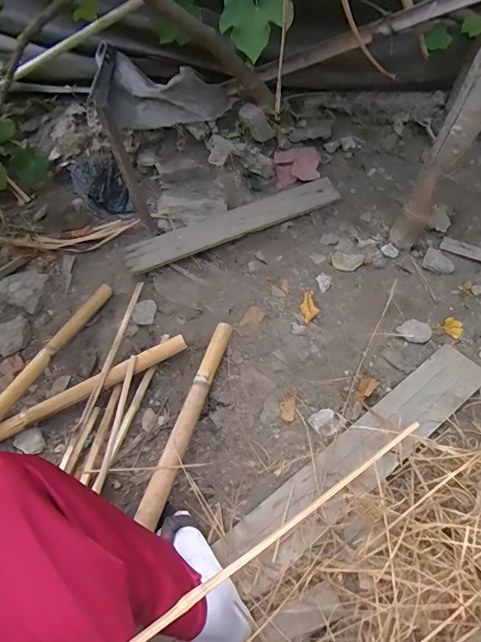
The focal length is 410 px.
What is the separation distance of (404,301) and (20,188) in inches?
43.45

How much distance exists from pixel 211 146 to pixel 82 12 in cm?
43.3

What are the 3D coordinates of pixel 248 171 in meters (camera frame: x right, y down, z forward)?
(0.023, -0.434, 1.182)

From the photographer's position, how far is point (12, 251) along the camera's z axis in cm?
112.4

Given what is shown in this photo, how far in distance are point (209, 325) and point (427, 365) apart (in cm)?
49.2

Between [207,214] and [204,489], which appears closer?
[204,489]

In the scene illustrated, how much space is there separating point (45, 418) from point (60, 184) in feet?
2.39

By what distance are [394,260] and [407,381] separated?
1.038 ft

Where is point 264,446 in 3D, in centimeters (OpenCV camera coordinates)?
(4.9, 25.7, 83.3)

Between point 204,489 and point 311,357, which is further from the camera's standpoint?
point 311,357

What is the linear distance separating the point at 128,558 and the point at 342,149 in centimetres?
113.5

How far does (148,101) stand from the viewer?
1.18 meters

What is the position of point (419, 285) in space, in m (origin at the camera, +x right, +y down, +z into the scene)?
(0.430, -0.086, 0.978)

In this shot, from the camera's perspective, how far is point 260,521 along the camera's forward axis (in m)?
0.74

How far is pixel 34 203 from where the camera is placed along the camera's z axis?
47.51 inches

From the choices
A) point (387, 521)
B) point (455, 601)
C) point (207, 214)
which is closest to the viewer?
point (455, 601)

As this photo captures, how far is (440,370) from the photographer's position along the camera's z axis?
0.86 meters

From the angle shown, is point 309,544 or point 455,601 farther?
point 309,544

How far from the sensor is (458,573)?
607 mm

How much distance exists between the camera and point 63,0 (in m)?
0.77

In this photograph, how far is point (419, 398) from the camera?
0.83m

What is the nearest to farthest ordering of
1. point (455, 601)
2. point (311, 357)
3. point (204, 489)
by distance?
point (455, 601) < point (204, 489) < point (311, 357)

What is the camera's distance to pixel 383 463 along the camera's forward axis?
0.78 meters
